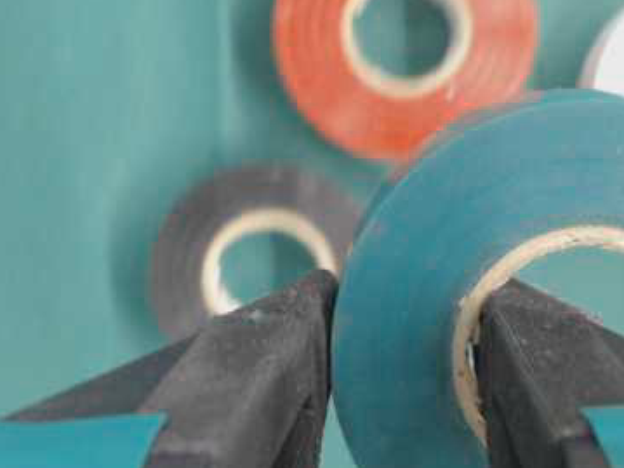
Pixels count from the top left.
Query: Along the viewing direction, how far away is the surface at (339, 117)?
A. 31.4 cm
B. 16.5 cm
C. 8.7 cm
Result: A
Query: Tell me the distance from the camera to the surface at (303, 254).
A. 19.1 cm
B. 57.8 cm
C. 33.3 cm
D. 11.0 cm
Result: C
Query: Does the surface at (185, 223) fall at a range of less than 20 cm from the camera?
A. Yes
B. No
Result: B
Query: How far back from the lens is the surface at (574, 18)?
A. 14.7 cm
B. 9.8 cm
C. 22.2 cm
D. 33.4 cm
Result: D
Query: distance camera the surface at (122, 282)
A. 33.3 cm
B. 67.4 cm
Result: A
